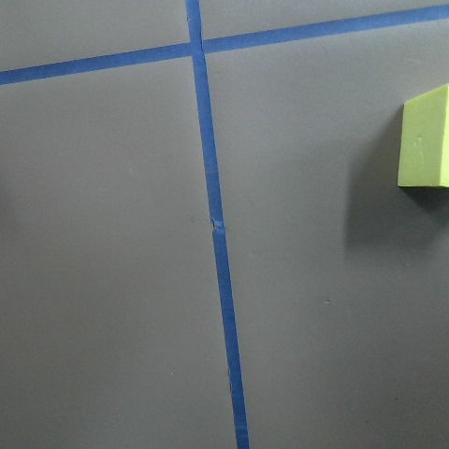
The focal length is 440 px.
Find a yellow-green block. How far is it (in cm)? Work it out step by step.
Location: (431, 154)
Endpoints: (430, 91), (430, 186)
Size in the image = 186 - 91 = 95 px
Real size ≈ 6.3 cm
Depth = focal length · real size / size in the image = 440 · 6.3 / 95 = 29.2 cm
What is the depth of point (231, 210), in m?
0.333
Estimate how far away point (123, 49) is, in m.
0.326
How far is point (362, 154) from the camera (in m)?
0.322
